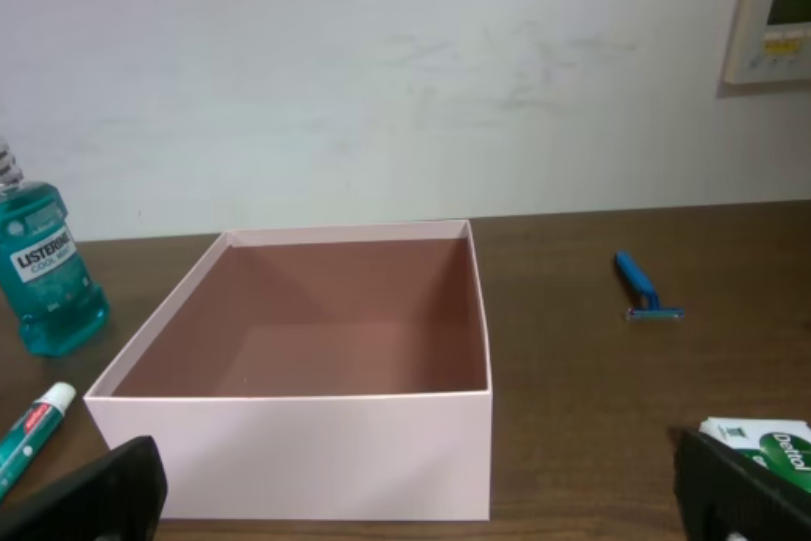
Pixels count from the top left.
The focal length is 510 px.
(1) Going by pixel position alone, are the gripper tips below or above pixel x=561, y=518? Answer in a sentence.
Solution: In the frame, the gripper tips are above pixel x=561, y=518.
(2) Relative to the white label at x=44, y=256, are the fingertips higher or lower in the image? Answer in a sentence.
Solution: In the image, the fingertips appear lower than the white label at x=44, y=256.
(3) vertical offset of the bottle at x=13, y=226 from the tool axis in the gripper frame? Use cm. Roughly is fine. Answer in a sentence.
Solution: The up/down offset of the bottle at x=13, y=226 from the tool axis, in the tool frame, is 5 centimeters down.
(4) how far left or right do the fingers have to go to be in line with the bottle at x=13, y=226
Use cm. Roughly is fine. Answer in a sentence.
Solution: Measured sideways from the fingers, the position of the bottle at x=13, y=226 is 30 centimeters left.
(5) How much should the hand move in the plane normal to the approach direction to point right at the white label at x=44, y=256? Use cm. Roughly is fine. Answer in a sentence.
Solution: The alignment correction needed for the white label at x=44, y=256 in the gripper's frame is 29 centimeters left and 8 centimeters down.
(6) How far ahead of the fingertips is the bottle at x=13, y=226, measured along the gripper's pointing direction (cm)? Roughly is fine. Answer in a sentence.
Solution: The along-axis distance from the fingertips to the bottle at x=13, y=226 works out to 29 centimeters.
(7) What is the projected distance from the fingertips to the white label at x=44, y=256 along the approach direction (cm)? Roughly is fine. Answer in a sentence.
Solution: The remaining forward travel before the fingers are even with the white label at x=44, y=256 is 30 centimeters.
